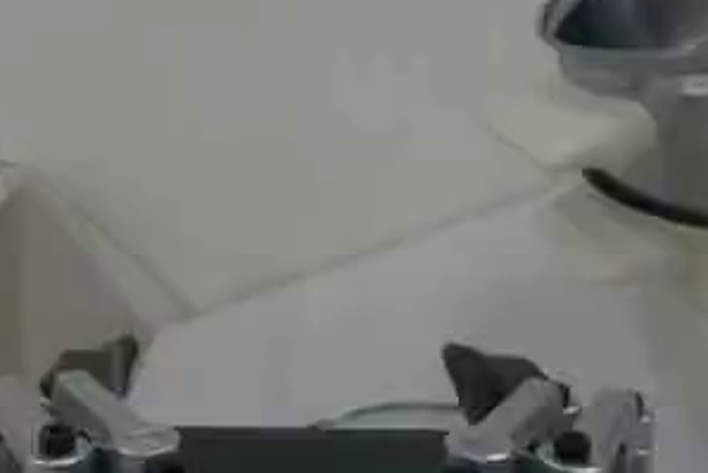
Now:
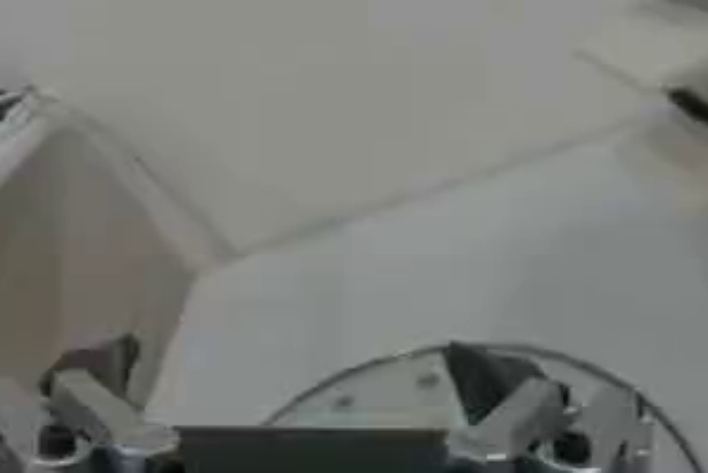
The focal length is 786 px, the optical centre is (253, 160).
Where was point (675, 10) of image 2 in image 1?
[575, 93]
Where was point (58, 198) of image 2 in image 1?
[17, 259]
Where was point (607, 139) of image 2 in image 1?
[550, 195]
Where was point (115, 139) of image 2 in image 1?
[73, 200]
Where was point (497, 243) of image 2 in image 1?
[444, 301]
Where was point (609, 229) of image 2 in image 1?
[549, 287]
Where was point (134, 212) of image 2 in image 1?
[93, 272]
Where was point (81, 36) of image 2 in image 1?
[40, 101]
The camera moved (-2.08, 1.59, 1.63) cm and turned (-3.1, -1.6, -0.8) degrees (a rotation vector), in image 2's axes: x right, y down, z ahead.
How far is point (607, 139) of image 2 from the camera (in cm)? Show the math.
Match in image 1: (550, 195)
Lens distortion: small
Without the rotation = (550, 195) rotated by (3.1, 1.6, 0.8) degrees = (575, 157)
Parallax in x = 575 - 607 = -32 px
Pixels from centre = 575 - 253 = 322 px
Depth = (focal length * move right - pixels from centre * move ahead) / parallax = (786 * (-2.08) - 322 * 1.63) / (-32) = (-1634.88 - 524.86) / (-32) = -2159.74 / (-32) = 67.5 cm
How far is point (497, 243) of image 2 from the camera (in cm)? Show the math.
Match in image 1: (444, 301)
Lens distortion: small
Without the rotation = (444, 301) rotated by (3.1, 1.6, 0.8) degrees = (464, 261)
Parallax in x = 464 - 497 = -33 px
Pixels from centre = 464 - 253 = 211 px
Depth = (focal length * move right - pixels from centre * move ahead) / parallax = (786 * (-2.08) - 211 * 1.63) / (-33) = (-1634.88 - 343.93) / (-33) = -1978.81 / (-33) = 60.0 cm
